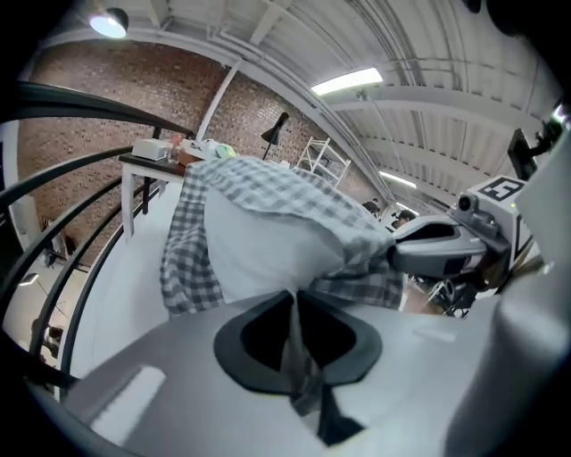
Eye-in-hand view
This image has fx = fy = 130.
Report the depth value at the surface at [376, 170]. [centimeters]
Depth: 377.4 cm.
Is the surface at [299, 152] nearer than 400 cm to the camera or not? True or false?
true
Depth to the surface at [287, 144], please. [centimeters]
I'd say 278.7 cm.
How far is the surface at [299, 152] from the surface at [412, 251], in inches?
Straight line: 134.5 in.
